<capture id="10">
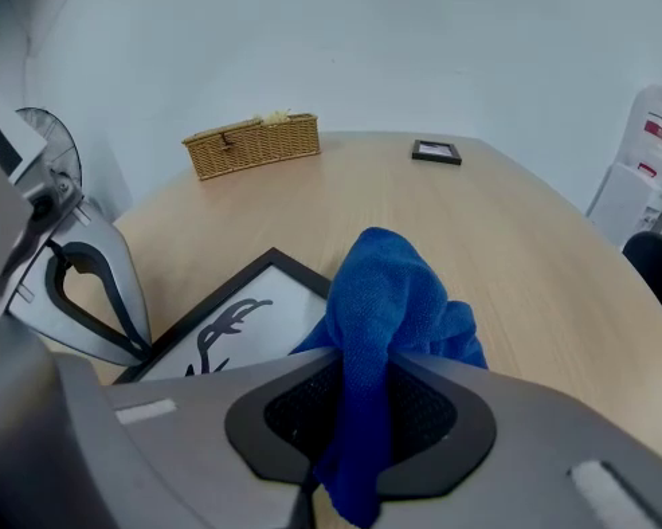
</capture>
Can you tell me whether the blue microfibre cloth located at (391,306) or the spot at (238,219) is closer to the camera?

The blue microfibre cloth located at (391,306) is the nearer one.

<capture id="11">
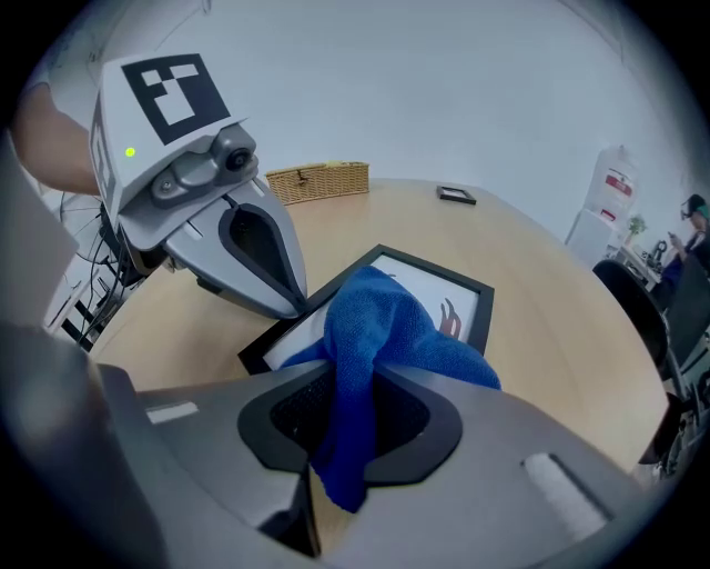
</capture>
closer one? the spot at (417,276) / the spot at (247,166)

Going with the spot at (247,166).

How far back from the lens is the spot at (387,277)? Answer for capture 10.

It's about 4.1 inches away.

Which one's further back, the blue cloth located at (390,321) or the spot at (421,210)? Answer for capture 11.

The spot at (421,210) is more distant.

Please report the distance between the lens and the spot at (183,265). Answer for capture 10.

8.8 inches from the camera.

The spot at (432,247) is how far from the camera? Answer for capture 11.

Depth: 9.4 inches.

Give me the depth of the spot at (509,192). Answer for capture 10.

Maybe 10.2 inches.

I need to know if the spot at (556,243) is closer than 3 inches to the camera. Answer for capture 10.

no

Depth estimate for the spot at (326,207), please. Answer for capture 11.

I'd say 16.0 inches.

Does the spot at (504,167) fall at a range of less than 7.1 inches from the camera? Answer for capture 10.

no

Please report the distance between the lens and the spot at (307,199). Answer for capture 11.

18.1 inches or so.

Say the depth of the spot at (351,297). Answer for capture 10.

Maybe 4.1 inches.

